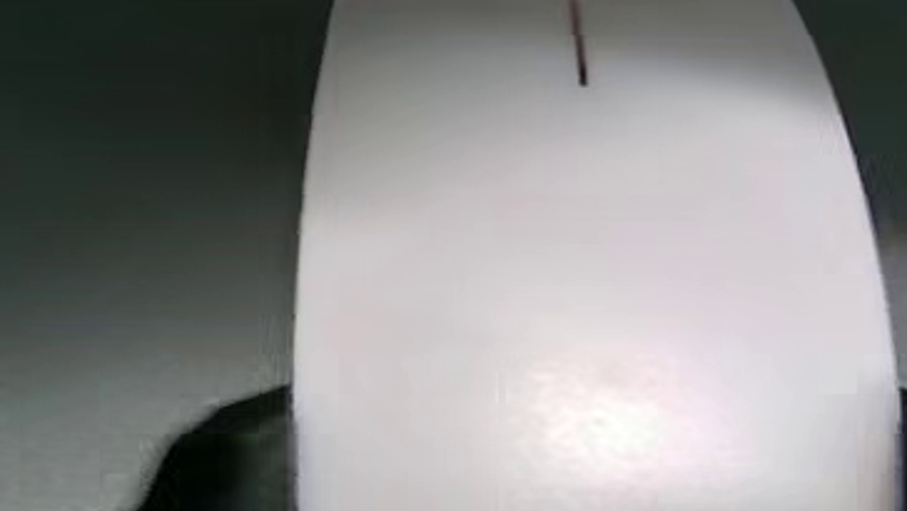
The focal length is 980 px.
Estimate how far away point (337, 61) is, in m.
0.089
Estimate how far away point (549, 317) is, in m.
0.074
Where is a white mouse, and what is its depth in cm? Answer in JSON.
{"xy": [594, 377], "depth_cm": 7.3}
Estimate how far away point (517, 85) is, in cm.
8.6
